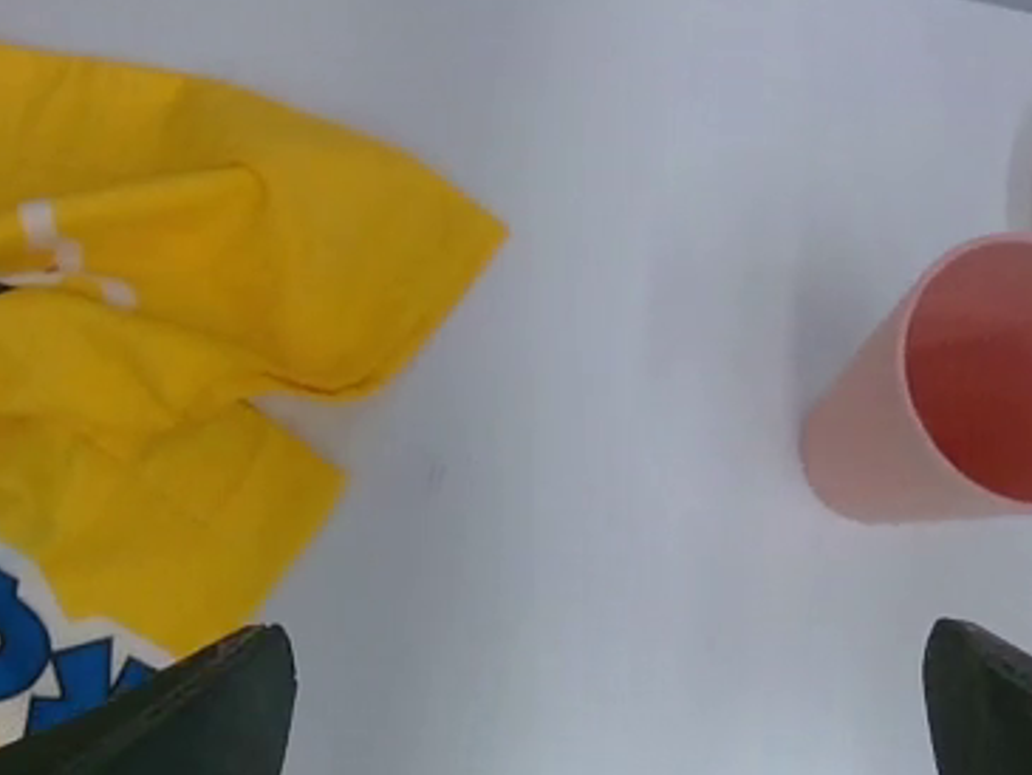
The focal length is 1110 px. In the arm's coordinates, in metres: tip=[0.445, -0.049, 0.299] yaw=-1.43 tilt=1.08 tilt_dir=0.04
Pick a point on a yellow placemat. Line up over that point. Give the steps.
Yellow placemat: pixel (46, 369)
Where the gripper would land: (486, 708)
Gap right in the image ≈ -0.156 m
Gap up in the image ≈ 0.115 m
Image right, in the arm's axes = (cos(yaw), sin(yaw)) = (cos(-1.43), sin(-1.43)) = (0.140, -0.990)
Image up, in the arm's axes = (-sin(yaw), cos(yaw)) = (0.990, 0.140)
Move = gap right * image right + gap up * image up = -0.156 * (0.140, -0.990) + 0.115 * (0.990, 0.140) = (0.092, 0.171) m
New position = tip + move = (0.445, -0.049) + (0.092, 0.171) = (0.537, 0.122) m
Distance to move = sqrt(0.092^2 + 0.171^2) = 0.194 m
Already lined up (within 0.02 m)? 0.194 >= 0.02, so no
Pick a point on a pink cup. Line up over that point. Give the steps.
Pink cup: pixel (993, 383)
Where the gripper would land: (486, 708)
Gap right in the image ≈ 0.179 m
Gap up in the image ≈ 0.115 m
Image right, in the arm's axes = (cos(yaw), sin(yaw)) = (cos(-1.43), sin(-1.43)) = (0.140, -0.990)
Image up, in the arm's axes = (-sin(yaw), cos(yaw)) = (0.990, 0.140)
Move = gap right * image right + gap up * image up = 0.179 * (0.140, -0.990) + 0.115 * (0.990, 0.140) = (0.139, -0.161) m
New position = tip + move = (0.445, -0.049) + (0.139, -0.161) = (0.584, -0.210) m
Distance to move = sqrt(0.139^2 + (-0.161)^2) = 0.213 m
Already lined up (within 0.02 m)? 0.213 >= 0.02, so no
